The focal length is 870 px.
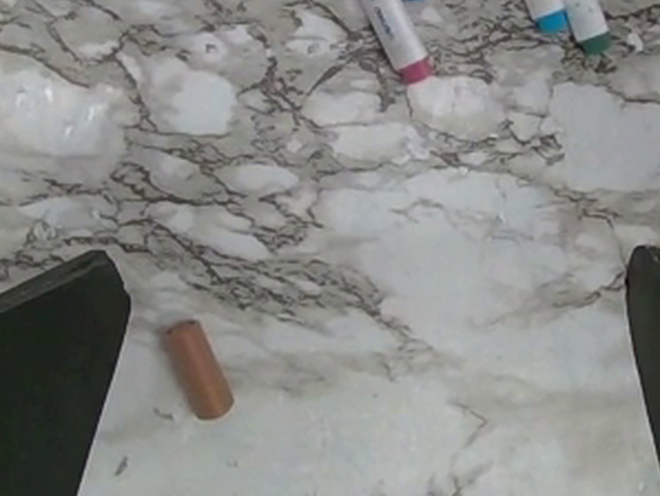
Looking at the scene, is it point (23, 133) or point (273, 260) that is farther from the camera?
point (273, 260)

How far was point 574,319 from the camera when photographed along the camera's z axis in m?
0.333

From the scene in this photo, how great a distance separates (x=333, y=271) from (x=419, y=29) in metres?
0.090

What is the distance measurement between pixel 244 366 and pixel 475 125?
117 millimetres

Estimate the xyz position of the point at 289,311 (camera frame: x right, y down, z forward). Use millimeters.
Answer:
(-13, 21, 299)

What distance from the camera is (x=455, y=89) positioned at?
1.011ft

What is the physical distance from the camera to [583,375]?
0.336m

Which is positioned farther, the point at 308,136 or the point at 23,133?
the point at 308,136

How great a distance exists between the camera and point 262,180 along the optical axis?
291 mm

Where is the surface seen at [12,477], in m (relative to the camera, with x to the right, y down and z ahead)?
(-0.039, 0.028, 0.115)

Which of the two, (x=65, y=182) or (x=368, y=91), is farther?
(x=368, y=91)

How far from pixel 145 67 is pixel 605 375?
0.208 metres

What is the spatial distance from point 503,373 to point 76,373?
0.717 feet

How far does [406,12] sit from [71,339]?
20.3 cm

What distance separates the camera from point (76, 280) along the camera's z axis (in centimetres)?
13.4

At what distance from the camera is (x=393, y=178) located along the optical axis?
305mm

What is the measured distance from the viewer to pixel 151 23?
0.275 m

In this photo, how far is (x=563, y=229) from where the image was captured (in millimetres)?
328

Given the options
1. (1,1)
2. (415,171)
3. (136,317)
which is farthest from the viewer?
(415,171)

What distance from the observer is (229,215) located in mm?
289

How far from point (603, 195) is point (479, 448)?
0.351 ft

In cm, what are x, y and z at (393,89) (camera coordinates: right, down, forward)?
(2.2, -5.6, 30.1)

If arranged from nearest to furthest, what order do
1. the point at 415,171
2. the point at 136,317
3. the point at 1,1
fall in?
the point at 1,1 < the point at 136,317 < the point at 415,171
